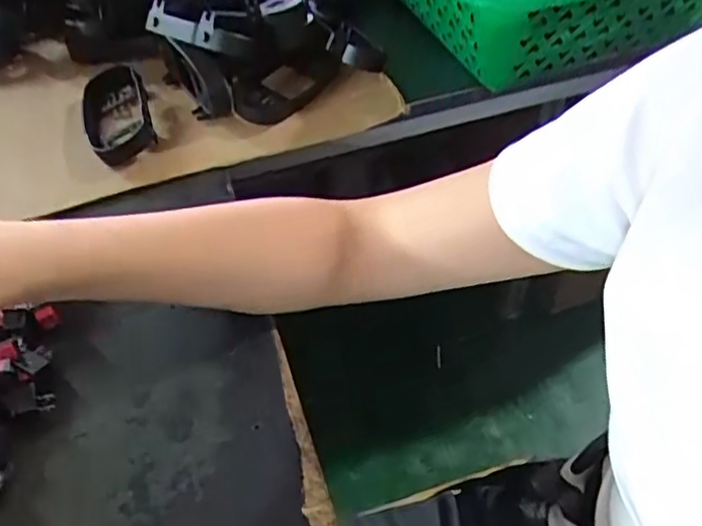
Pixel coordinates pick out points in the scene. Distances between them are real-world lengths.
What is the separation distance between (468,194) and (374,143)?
0.24 m

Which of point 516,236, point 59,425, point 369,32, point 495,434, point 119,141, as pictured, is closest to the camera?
point 516,236

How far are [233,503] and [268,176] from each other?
313 mm

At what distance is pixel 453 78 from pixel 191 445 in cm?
42.1

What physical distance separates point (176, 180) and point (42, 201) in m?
0.10

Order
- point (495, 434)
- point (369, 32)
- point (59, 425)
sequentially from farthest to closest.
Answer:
point (495, 434) > point (369, 32) > point (59, 425)

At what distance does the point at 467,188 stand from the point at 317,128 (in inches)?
7.08

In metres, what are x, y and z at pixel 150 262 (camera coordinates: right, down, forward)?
(-0.100, 0.000, 0.318)

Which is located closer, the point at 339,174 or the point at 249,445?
the point at 249,445

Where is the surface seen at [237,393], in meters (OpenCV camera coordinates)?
(-0.061, 0.071, 0.344)

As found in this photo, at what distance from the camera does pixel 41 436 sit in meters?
0.33

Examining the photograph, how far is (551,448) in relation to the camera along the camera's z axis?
1.08m

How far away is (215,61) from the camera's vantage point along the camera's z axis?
1.591 feet

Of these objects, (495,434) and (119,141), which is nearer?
(119,141)

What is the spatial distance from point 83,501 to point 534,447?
0.92 metres

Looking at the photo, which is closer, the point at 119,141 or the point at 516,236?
the point at 516,236

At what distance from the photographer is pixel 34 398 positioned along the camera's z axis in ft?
1.12

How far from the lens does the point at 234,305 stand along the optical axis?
0.36 metres

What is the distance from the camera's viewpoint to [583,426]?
3.557 feet

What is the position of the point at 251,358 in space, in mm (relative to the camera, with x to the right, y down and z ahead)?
(-56, 54, 357)

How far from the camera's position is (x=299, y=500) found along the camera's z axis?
305 mm

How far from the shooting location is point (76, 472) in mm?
321

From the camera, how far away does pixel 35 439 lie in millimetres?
328
